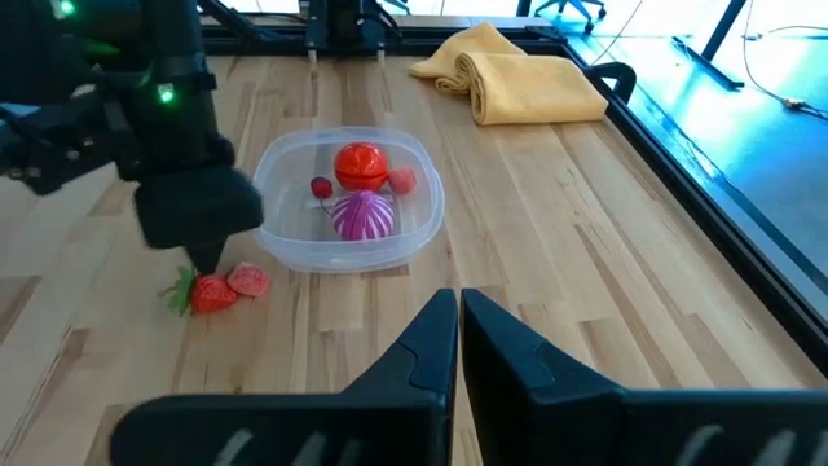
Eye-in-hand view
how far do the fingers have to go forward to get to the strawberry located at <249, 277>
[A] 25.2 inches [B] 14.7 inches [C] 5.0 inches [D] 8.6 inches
D
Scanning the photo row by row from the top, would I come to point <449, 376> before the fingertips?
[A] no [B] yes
A
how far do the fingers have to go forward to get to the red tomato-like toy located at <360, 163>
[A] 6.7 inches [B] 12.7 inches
B
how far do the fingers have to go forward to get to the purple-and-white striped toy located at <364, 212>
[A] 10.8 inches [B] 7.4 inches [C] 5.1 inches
A
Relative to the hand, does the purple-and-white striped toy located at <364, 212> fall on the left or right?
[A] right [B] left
B
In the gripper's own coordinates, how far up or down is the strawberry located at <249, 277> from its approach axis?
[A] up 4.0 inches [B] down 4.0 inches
B
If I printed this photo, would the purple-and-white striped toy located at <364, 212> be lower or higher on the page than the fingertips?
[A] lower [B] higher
B
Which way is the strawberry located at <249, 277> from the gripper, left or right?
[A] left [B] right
A
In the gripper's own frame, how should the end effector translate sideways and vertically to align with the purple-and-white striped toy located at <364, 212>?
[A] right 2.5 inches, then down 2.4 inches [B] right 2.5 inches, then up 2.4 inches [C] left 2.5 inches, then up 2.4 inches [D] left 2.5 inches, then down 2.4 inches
D
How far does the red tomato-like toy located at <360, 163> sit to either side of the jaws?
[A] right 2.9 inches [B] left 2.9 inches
B
